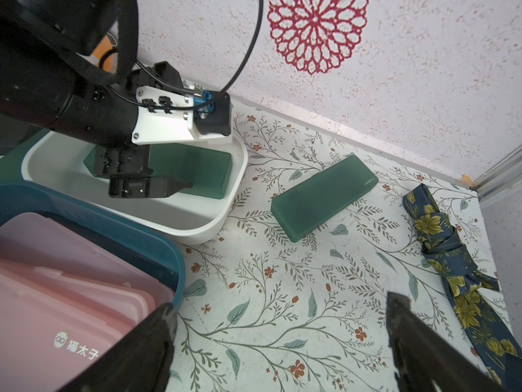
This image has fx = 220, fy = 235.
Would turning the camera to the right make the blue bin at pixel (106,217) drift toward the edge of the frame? Yes.
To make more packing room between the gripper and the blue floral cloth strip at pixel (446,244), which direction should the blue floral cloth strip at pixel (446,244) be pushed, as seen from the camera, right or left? Right.
